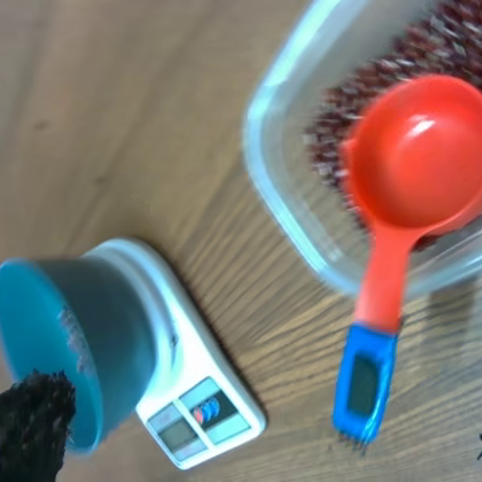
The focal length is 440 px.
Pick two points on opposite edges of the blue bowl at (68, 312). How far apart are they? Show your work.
True size ≈ 14.5 cm
Edge pixels: (16, 260), (132, 410)
Size in pixels = sqrt((132 - 16)^2 + (410 - 260)^2) = 190 px
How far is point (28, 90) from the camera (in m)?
0.469
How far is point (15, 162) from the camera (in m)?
0.529
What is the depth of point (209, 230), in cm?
34.7
